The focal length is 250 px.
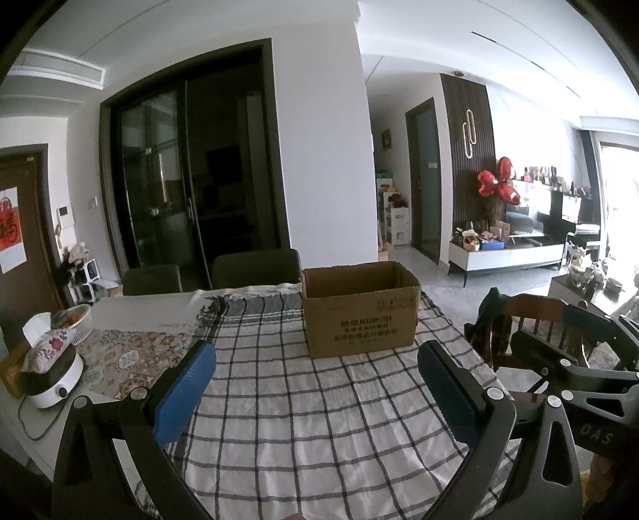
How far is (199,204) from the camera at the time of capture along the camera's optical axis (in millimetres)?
1633

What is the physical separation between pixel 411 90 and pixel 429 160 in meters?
1.021

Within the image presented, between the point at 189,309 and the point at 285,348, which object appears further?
the point at 189,309

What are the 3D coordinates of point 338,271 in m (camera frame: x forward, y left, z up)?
(0.577, -0.051, 0.002)

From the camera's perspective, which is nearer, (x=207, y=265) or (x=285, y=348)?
(x=285, y=348)

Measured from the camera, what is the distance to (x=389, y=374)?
43.2 centimetres

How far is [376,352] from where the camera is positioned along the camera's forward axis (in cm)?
49.9

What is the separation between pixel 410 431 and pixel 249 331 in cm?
46.5

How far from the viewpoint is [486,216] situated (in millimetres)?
2299

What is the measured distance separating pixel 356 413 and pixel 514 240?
10.036ft

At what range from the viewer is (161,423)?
0.205ft

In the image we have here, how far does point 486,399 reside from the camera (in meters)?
0.063

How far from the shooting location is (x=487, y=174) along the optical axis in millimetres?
2036

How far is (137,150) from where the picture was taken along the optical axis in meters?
1.399

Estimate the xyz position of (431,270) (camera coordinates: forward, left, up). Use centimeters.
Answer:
(269.0, -135.8, 1.8)

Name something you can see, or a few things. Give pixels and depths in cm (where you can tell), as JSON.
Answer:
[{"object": "floral tissue box", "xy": [50, 349]}, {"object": "open brown cardboard box", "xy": [360, 316], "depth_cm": 46.0}, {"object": "white basket", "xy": [76, 316]}, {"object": "checked tablecloth", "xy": [312, 420], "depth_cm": 35.1}]

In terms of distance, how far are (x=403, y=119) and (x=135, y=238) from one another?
374.2 cm

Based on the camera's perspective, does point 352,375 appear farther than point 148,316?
No
